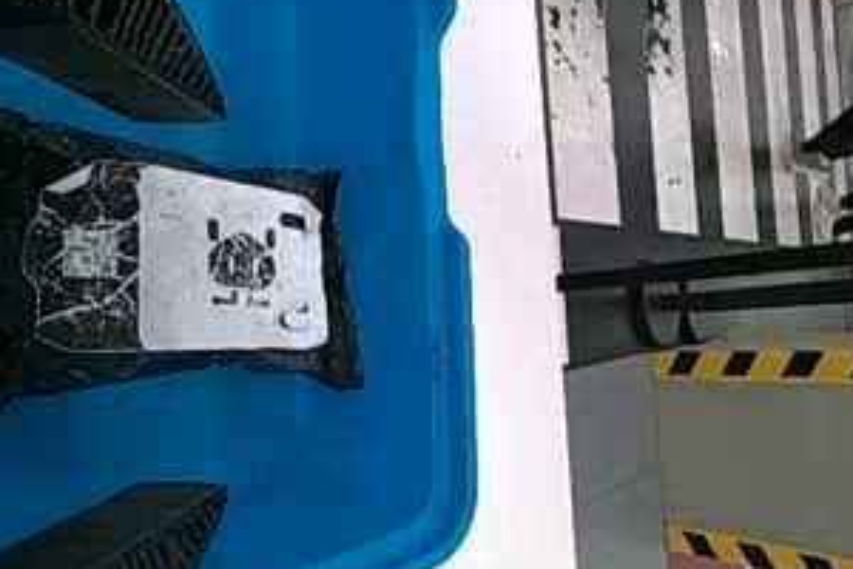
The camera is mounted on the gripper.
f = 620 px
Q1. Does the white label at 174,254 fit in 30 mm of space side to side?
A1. no

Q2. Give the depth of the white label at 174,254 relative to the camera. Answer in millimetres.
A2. 184 mm

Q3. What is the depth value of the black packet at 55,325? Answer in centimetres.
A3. 16.5 cm

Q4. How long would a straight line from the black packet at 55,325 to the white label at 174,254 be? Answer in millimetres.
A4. 37 mm

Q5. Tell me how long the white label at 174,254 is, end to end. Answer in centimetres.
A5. 9.2 cm

